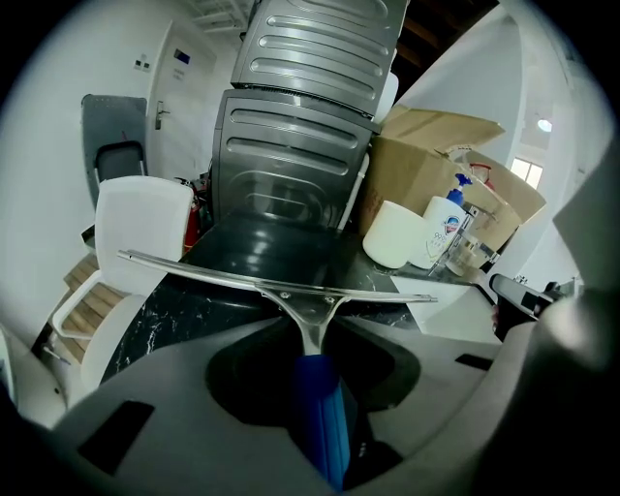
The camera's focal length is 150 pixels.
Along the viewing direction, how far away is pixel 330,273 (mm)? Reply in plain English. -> Along the camera's viewing axis, pixel 330,273 is 193 mm out.
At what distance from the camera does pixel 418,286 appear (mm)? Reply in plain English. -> Seen from the camera, pixel 418,286 lies at a depth of 224 mm.
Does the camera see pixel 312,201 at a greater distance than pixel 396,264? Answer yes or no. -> Yes.
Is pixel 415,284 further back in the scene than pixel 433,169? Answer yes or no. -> No.
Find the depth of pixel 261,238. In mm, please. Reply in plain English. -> Relative to the camera, pixel 261,238 sits at a depth of 213 mm.
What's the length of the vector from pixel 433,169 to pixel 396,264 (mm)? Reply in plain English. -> Pixel 396,264 lies at a distance from pixel 433,169 of about 265 mm.
